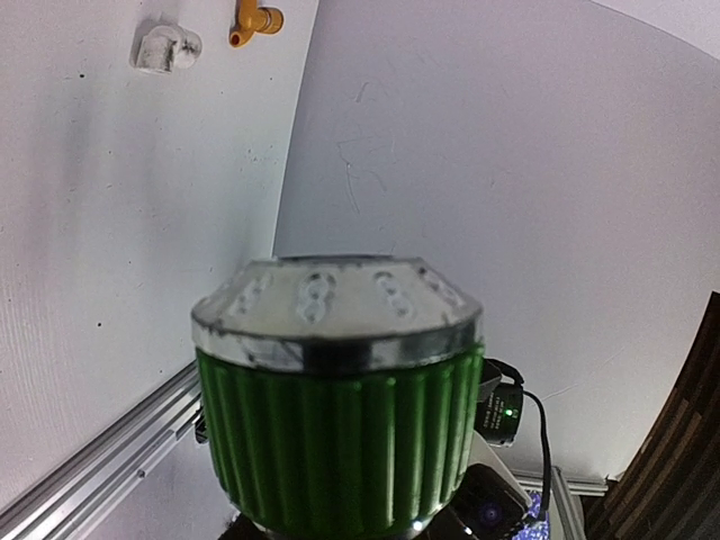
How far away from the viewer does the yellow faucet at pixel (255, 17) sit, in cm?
39.3 cm
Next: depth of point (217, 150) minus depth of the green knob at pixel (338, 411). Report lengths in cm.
40.2 cm
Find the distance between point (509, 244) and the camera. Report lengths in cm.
67.3 cm
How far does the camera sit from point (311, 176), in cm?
72.0 cm
